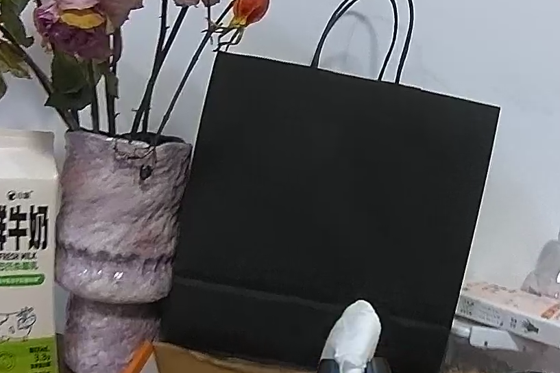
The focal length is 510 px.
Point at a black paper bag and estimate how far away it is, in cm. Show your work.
Pixel: (330, 191)
Endpoints: (299, 365), (357, 77)
Size in pixels = √((357 - 299)² + (365 - 77)²) = 294 px
Actual size ≈ 25.9 cm
Depth = focal length × actual size / size in pixels = 510 × 25.9 / 294 = 44.9 cm
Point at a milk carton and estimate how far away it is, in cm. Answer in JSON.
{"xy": [18, 182], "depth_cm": 36.1}
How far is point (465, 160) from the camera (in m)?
0.425
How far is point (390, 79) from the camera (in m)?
0.526
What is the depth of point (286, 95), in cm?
41.7
